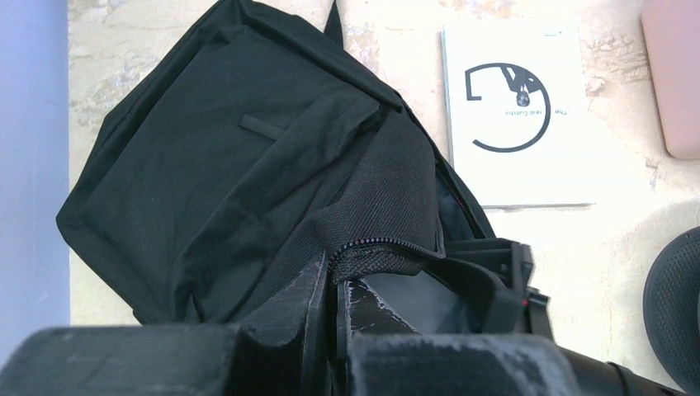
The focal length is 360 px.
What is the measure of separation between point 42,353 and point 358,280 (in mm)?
82

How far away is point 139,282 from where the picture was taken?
34.2 cm

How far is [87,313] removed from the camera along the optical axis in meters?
0.398

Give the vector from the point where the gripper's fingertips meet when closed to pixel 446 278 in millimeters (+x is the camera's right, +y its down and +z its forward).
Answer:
(59, 20, 51)

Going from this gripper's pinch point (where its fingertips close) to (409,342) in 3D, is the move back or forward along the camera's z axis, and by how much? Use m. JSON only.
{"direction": "back", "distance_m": 0.116}

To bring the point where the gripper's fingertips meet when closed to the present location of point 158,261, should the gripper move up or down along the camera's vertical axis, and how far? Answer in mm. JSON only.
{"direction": "down", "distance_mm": 34}

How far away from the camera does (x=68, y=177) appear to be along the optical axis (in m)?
0.428

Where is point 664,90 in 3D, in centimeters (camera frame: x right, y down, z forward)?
(34.0, -11.9, 38.6)

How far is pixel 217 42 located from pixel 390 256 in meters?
0.352

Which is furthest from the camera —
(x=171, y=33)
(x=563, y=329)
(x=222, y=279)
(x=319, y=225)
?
(x=171, y=33)

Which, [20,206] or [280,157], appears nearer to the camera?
[280,157]

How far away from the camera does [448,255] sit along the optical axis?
0.222 meters

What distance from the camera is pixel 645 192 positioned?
1.285ft

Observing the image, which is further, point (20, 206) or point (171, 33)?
point (171, 33)

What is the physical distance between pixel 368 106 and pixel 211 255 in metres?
0.204

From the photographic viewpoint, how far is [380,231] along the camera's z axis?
0.447 ft

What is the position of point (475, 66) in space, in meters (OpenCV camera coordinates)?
(0.139, -0.151, 0.404)

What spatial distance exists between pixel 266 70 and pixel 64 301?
13.73 inches

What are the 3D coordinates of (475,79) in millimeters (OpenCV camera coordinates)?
(138, -135, 401)

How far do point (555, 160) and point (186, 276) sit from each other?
0.389 meters

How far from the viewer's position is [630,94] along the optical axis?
40.9cm

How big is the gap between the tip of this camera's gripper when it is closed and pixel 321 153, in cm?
20.7

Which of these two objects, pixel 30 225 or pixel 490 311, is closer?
pixel 490 311

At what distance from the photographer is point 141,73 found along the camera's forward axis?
0.442 meters

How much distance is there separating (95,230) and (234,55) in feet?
0.744

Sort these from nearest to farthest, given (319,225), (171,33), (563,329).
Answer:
1. (319,225)
2. (563,329)
3. (171,33)

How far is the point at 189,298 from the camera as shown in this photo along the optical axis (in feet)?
1.059
